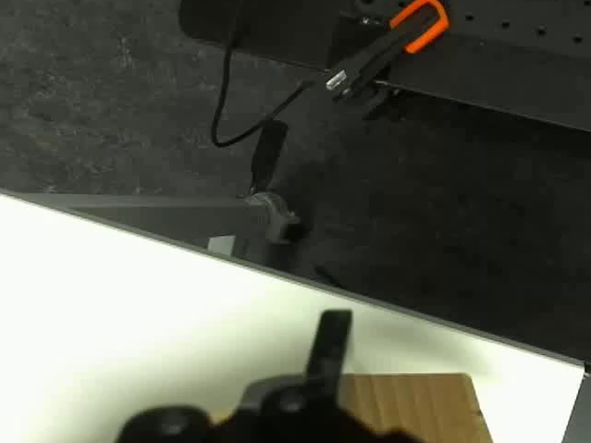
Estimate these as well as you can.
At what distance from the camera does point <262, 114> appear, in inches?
51.9 inches

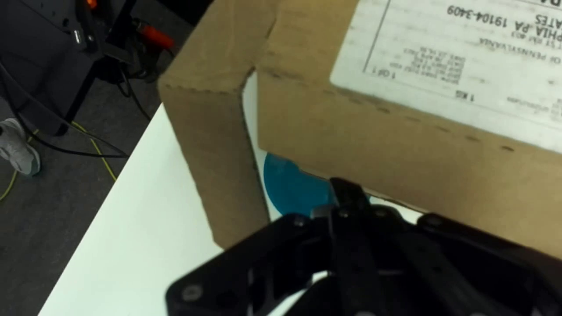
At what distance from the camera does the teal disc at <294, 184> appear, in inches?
11.7 inches

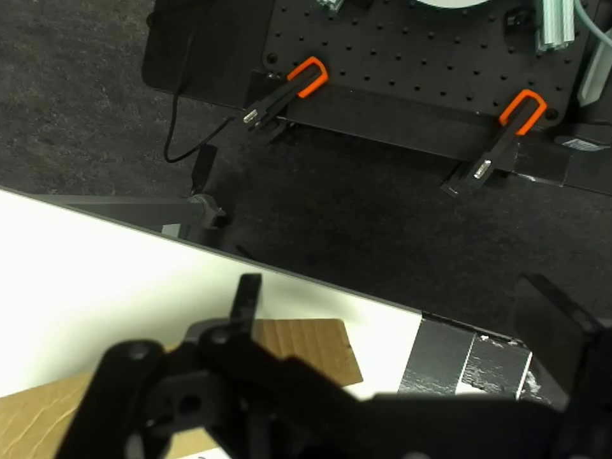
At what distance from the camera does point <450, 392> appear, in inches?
17.6 inches

